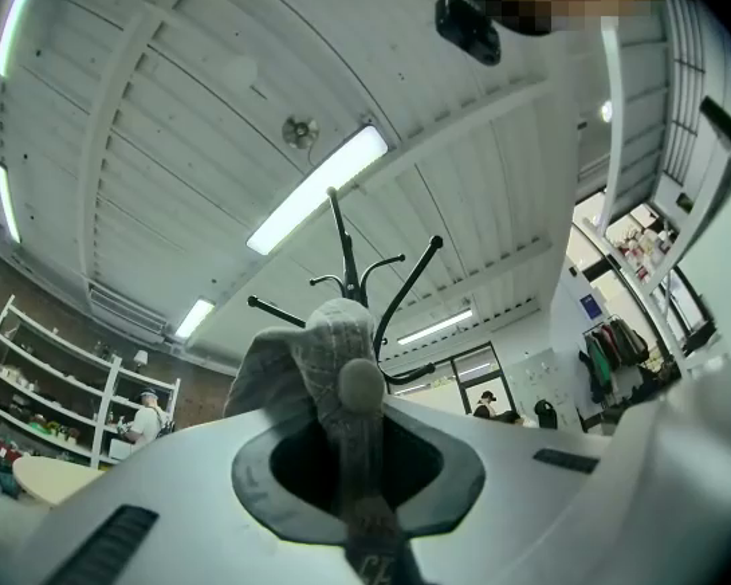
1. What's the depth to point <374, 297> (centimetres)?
About 264 cm.
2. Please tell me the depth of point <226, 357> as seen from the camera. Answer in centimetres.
326 cm.
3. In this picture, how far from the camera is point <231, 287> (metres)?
I'd say 2.08 m.
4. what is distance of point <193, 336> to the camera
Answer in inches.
About 98 in from the camera.
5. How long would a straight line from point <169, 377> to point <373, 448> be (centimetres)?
Estimated: 417 cm.
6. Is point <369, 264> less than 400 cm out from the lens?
yes
